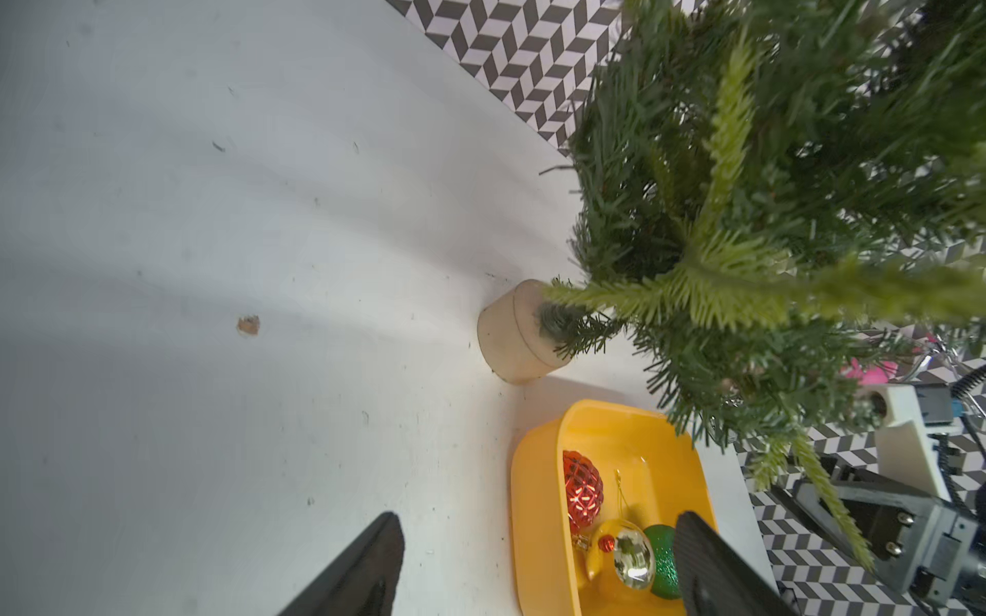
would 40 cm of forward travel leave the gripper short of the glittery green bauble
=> No.
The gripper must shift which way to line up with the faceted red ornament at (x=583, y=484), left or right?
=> Right.
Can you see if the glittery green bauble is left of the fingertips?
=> No.
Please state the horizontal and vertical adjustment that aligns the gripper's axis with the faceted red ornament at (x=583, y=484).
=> 5.6 cm right, 14.4 cm down.
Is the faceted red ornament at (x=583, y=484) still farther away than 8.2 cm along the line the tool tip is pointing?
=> Yes.
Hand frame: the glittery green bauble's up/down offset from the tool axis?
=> 24.2 cm down.
